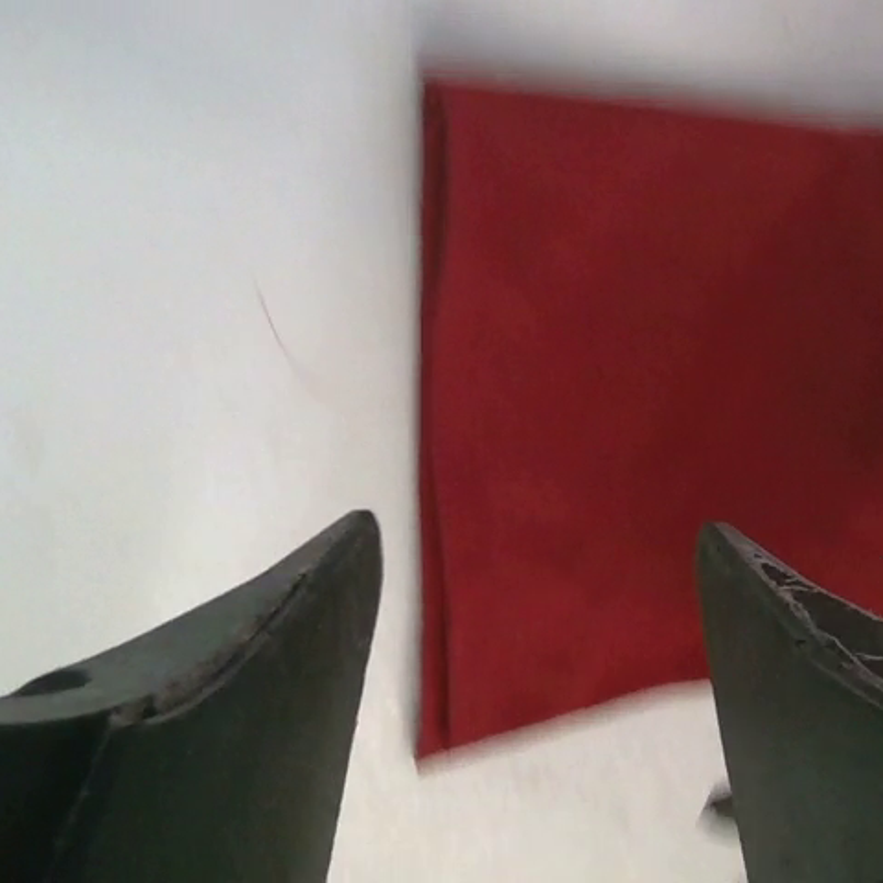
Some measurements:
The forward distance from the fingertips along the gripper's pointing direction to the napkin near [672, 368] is 6 inches.
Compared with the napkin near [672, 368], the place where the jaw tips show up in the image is lower.
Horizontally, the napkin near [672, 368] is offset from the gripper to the right.
